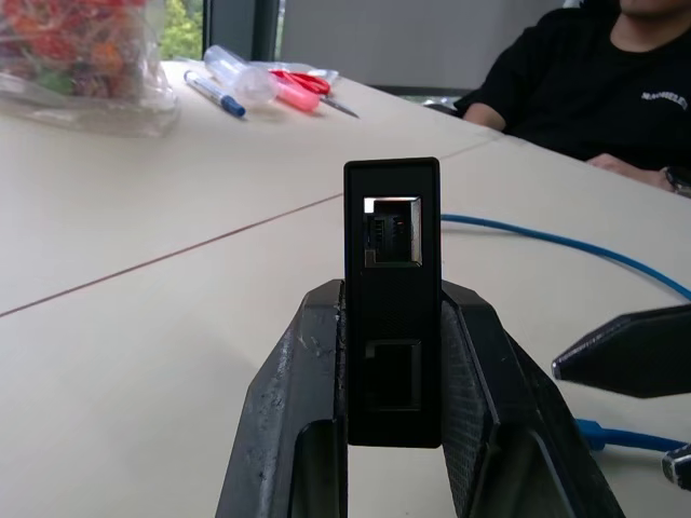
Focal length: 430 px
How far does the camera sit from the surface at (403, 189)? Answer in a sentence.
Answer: In camera coordinates, the surface at (403, 189) has a depth of 3.2 inches.
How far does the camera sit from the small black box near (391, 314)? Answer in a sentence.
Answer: In camera coordinates, the small black box near (391, 314) has a depth of 3.2 inches.
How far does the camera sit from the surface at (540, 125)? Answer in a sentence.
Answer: In camera coordinates, the surface at (540, 125) has a depth of 33.7 inches.
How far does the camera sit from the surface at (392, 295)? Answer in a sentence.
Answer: In camera coordinates, the surface at (392, 295) has a depth of 3.2 inches.
